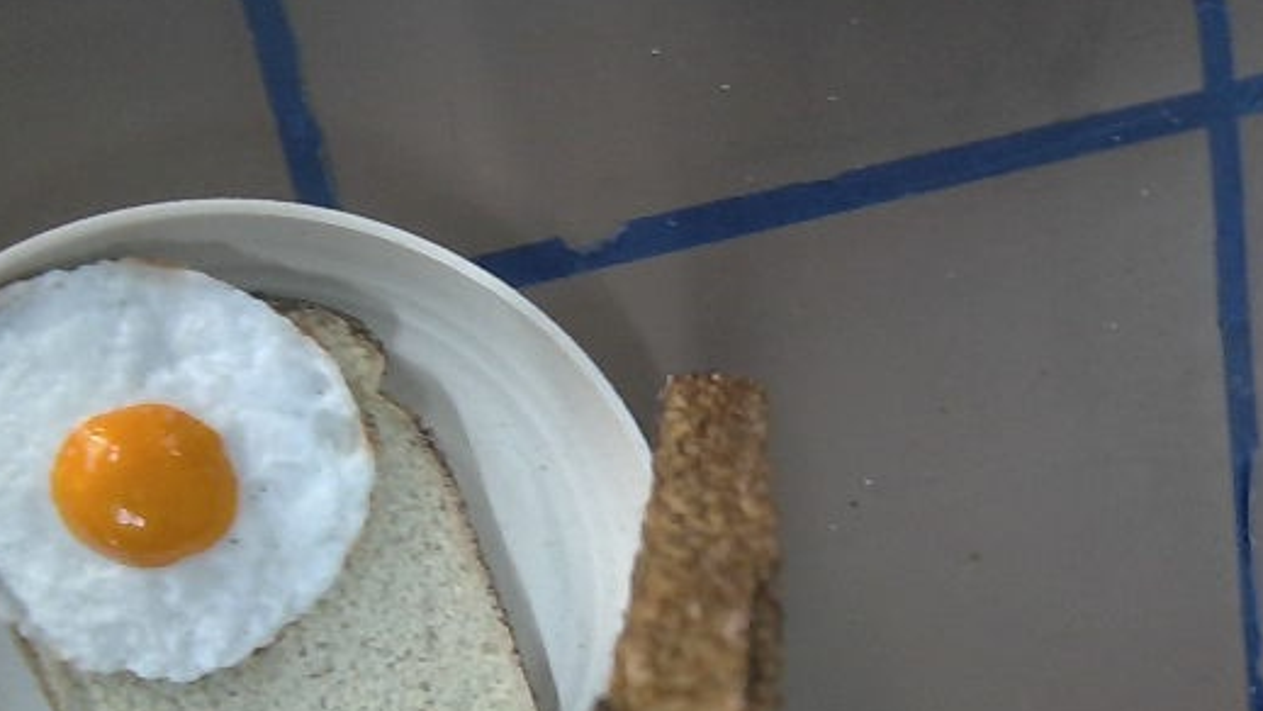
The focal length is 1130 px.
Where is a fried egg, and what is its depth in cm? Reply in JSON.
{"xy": [149, 458], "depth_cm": 23.6}
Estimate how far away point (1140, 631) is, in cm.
34.7
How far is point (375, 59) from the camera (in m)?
0.26
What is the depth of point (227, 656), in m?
0.26
